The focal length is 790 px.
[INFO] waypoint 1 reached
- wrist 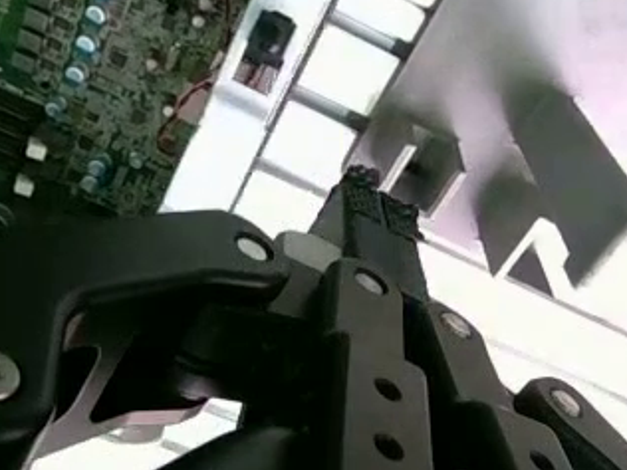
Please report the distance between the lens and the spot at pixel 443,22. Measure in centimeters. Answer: 35.2 centimeters
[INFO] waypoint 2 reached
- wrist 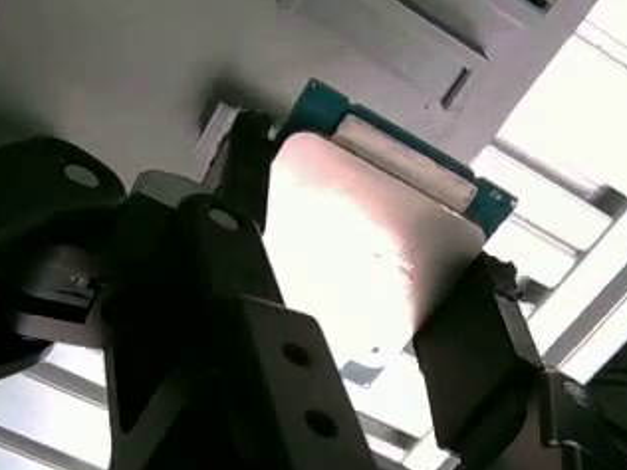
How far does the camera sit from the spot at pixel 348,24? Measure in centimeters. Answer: 21.0 centimeters
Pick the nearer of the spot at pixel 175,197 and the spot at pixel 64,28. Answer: The spot at pixel 175,197
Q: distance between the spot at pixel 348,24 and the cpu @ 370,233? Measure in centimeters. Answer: 8.6 centimeters
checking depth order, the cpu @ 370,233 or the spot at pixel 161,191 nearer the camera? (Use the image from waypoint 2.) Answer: The spot at pixel 161,191
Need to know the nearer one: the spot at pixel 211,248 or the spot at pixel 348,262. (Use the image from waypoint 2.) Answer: The spot at pixel 211,248
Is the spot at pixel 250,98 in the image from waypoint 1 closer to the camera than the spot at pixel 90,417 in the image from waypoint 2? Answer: Yes
